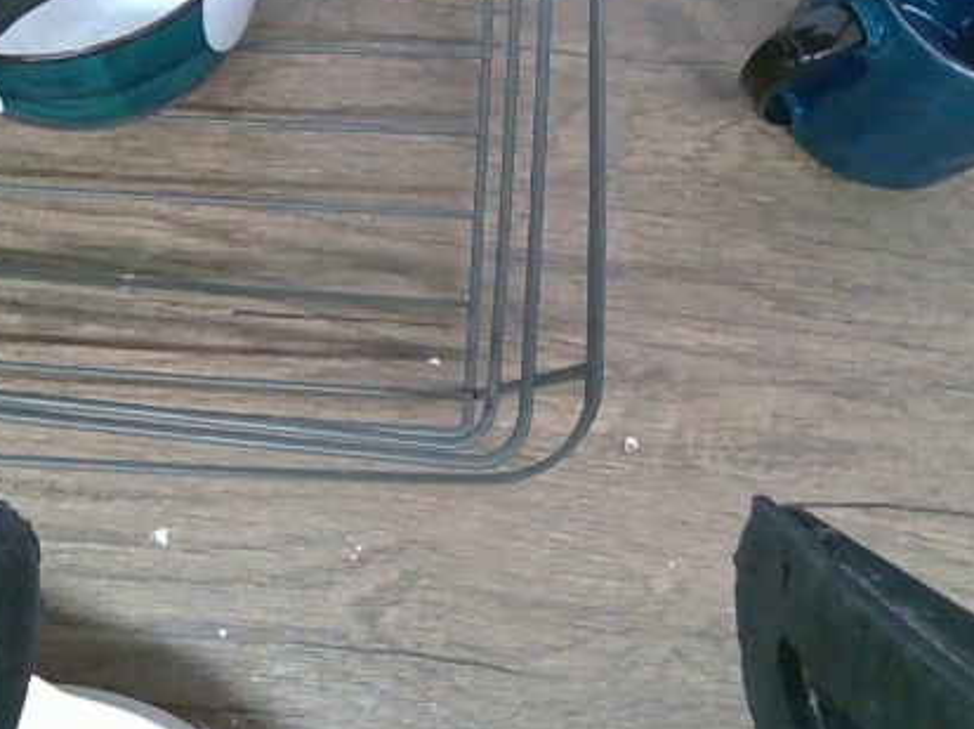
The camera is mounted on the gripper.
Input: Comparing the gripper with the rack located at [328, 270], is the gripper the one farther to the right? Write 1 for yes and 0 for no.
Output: 1
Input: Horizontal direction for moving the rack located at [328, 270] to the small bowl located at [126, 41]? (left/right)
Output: Left.
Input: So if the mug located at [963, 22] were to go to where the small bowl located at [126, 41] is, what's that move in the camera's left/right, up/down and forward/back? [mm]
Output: 287 millimetres to the left / 23 millimetres down / 77 millimetres back.
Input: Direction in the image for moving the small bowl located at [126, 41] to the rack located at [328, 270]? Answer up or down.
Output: Down.
